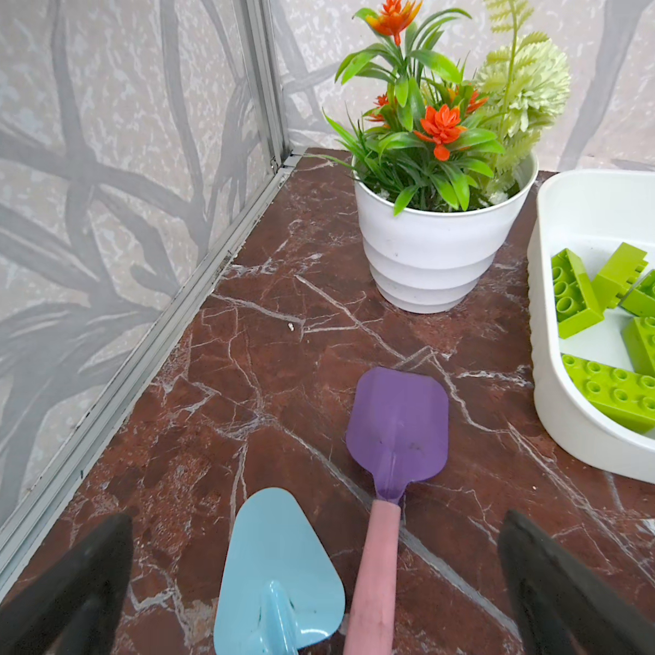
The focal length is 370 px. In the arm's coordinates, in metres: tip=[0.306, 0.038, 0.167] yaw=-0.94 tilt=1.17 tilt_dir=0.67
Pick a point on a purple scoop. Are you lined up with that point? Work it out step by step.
Purple scoop: at (396, 431)
Spot straight below the gripper: (337, 601)
Offset right in the picture ≈ 0.045 m
Offset up in the picture ≈ 0.086 m
Picture right, in the arm's axes = (cos(yaw), sin(yaw)) = (cos(-0.94), sin(-0.94)) = (0.590, -0.808)
Picture up, in the arm's axes = (-sin(yaw), cos(yaw)) = (0.808, 0.590)
Move = offset right × picture right + offset up × picture up = 0.045 × (0.590, -0.808) + 0.086 × (0.808, 0.590) = (0.096, 0.014) m
Target = tip + move = (0.306, 0.038) + (0.096, 0.014) = (0.402, 0.052) m
Distance to move = √(0.096² + 0.014²) = 0.097 m
Lined up (within 0.02 m)? 0.097 ≥ 0.02, so no
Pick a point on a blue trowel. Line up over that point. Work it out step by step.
Blue trowel: at (280, 556)
Spot straight below the gripper: (337, 601)
Offset right in the picture ≈ -0.033 m
Offset up in the picture ≈ 0.021 m
Picture right, in the arm's axes = (cos(yaw), sin(yaw)) = (cos(-0.94), sin(-0.94)) = (0.590, -0.808)
Picture up, in the arm's axes = (-sin(yaw), cos(yaw)) = (0.808, 0.590)
Move = offset right × picture right + offset up × picture up = -0.033 × (0.590, -0.808) + 0.021 × (0.808, 0.590) = (-0.003, 0.039) m
Target = tip + move = (0.306, 0.038) + (-0.003, 0.039) = (0.303, 0.077) m
Distance to move = √((-0.003)² + 0.039²) = 0.039 m
Lined up before moving (within 0.02 m)? 0.039 ≥ 0.02, so no
